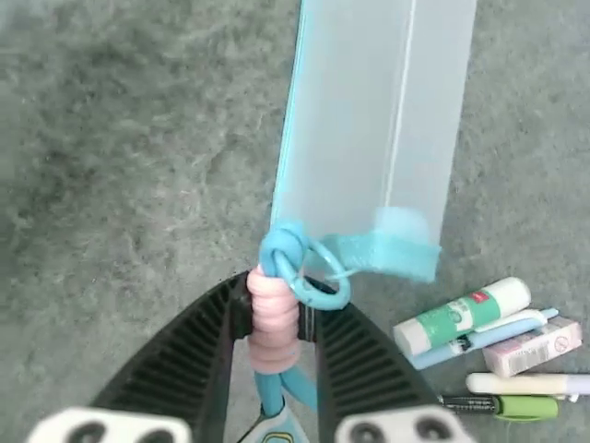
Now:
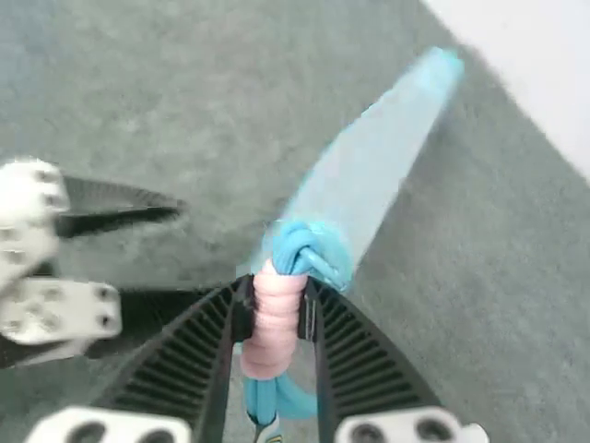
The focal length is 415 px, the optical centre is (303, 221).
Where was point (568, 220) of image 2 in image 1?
out of view
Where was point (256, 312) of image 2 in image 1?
moved
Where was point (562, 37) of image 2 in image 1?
out of view
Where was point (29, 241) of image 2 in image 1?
out of view
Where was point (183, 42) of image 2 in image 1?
out of view
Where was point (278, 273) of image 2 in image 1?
moved
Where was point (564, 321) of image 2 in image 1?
out of view
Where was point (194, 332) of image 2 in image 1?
on the gripper
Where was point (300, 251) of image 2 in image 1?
moved
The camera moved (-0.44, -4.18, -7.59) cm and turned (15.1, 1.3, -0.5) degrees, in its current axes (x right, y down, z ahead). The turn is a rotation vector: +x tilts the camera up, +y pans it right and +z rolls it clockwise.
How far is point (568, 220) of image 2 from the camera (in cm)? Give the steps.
Same point in image 1: out of view, so can't triangulate
Estimated depth ≈ 39.5 cm
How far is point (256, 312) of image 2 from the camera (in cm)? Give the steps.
Same point in image 1: it moved, so can't triangulate
Estimated depth ≈ 12.2 cm
